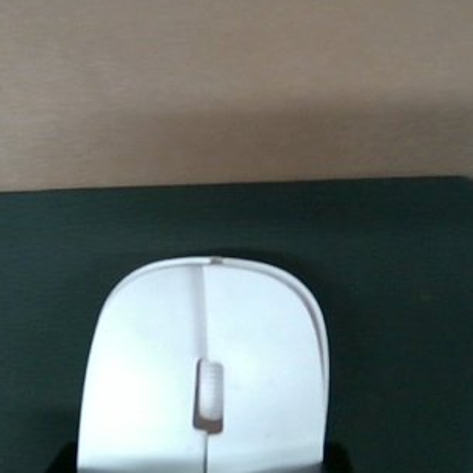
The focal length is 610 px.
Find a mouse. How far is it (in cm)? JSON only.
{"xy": [206, 386], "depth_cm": 13.7}
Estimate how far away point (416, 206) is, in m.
0.16
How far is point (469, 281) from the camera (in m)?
0.17
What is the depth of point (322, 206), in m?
0.16
